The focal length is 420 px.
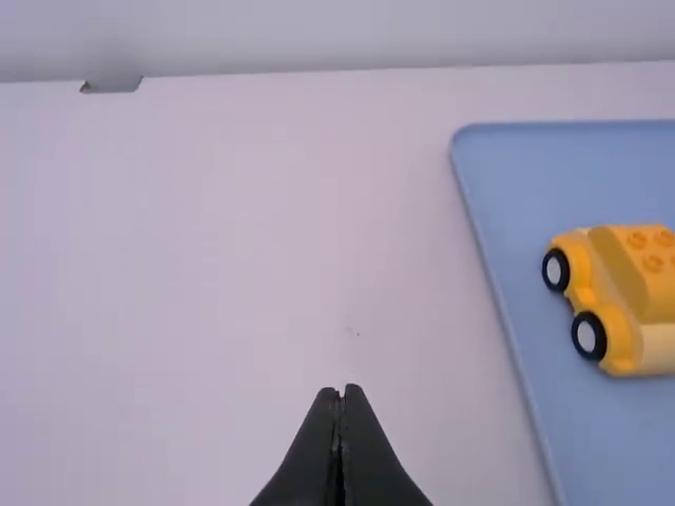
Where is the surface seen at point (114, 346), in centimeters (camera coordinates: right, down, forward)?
(-14.2, 5.6, 25.9)

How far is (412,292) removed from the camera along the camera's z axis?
28.1 cm

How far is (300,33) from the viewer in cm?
47.3

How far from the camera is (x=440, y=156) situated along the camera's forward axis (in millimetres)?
375

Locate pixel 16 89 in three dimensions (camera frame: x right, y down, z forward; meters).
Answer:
(-0.368, -0.193, 0.467)

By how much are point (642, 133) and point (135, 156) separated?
47.4cm

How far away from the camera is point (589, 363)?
0.793ft

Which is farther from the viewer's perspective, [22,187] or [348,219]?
[22,187]

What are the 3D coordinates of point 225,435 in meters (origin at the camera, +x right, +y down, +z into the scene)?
(-0.062, 0.097, 0.224)

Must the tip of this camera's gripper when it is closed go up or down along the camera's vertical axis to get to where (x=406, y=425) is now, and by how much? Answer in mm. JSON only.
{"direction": "down", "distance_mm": 57}

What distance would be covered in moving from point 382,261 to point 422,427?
11.7 cm

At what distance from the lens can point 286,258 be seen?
0.991 feet

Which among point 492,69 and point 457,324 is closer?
point 457,324

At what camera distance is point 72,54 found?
48.2cm

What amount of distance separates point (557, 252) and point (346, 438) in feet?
0.797

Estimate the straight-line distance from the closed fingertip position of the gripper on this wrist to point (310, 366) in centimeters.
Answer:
15.8

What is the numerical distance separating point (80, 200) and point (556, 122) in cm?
43.0

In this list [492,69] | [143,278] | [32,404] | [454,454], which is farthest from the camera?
[492,69]

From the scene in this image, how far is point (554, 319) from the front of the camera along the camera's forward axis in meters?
0.260

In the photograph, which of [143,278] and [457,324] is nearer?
[457,324]

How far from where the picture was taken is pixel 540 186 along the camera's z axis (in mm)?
340

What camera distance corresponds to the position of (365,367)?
248mm

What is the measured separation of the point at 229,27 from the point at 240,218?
0.273 m

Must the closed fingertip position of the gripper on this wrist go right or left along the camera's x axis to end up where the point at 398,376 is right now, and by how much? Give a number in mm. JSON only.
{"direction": "right", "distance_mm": 34}

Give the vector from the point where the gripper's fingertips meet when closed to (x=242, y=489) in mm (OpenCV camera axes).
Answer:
(-50, 82, 113)

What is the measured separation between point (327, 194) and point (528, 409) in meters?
0.213

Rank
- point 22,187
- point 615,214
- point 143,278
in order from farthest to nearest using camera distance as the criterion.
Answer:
point 22,187 → point 615,214 → point 143,278
